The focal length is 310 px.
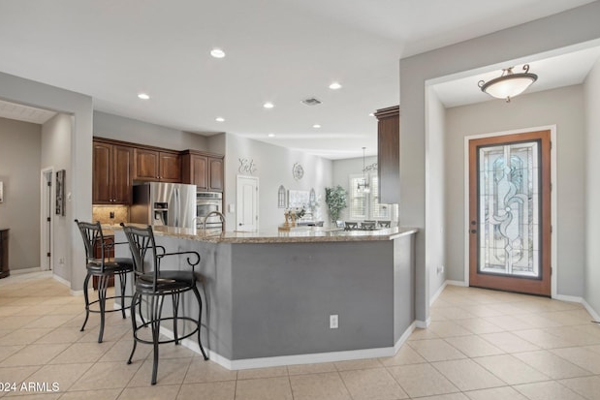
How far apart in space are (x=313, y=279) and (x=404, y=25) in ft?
7.80

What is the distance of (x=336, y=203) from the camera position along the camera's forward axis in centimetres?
1004

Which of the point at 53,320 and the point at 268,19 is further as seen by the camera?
the point at 53,320

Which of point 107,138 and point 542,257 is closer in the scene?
point 542,257

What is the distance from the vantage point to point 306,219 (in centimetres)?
913

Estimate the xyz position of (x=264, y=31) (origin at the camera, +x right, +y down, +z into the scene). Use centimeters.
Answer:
(-33, -157, 288)

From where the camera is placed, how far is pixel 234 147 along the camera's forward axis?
7013 millimetres

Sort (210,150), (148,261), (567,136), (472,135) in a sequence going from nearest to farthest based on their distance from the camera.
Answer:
1. (148,261)
2. (567,136)
3. (472,135)
4. (210,150)

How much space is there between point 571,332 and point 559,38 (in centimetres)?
279

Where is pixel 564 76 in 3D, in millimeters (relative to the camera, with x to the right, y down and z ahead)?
(3280, -1527, 3852)

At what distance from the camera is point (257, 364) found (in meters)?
2.44

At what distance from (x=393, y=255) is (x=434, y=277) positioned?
1969 mm

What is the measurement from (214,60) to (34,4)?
5.02 feet

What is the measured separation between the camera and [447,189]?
16.5ft

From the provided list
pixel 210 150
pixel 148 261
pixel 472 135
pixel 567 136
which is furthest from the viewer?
pixel 210 150

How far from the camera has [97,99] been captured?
471 cm

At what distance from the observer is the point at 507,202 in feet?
15.1

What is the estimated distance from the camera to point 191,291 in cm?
280

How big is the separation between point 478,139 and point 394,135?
183 centimetres

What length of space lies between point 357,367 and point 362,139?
5.95 meters

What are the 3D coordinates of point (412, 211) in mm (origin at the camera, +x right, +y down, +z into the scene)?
(1194, 123, 3303)

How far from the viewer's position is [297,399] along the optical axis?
6.77 feet
